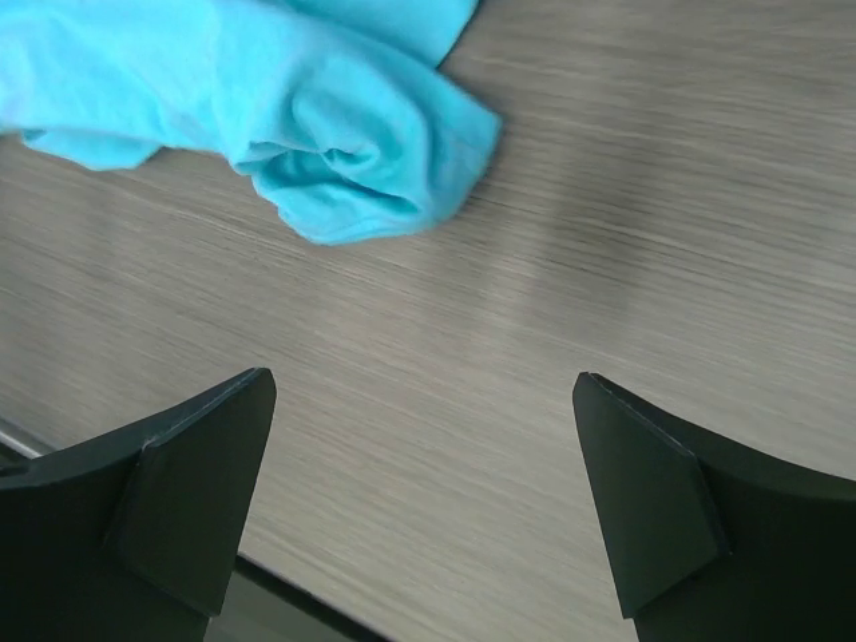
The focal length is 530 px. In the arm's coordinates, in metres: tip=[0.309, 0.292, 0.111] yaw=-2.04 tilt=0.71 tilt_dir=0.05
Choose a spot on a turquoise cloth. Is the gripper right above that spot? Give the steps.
Turquoise cloth: at (323, 99)
Going straight down, the gripper lands at: (506, 310)
Gap right in the image: about -0.064 m
Gap up in the image: about 0.085 m
Image right, in the arm's axes = (cos(yaw), sin(yaw)) = (cos(-2.04), sin(-2.04)) = (-0.452, -0.892)
Image up, in the arm's axes = (-sin(yaw), cos(yaw)) = (0.892, -0.452)
Move = gap right * image right + gap up * image up = -0.064 * (-0.452, -0.892) + 0.085 * (0.892, -0.452) = (0.105, 0.019) m
Goal = tip + move = (0.309, 0.292) + (0.105, 0.019) = (0.414, 0.311) m
Length of the move = sqrt(0.105^2 + 0.019^2) = 0.107 m
Lined up (within 0.02 m)? 0.107 >= 0.02, so no
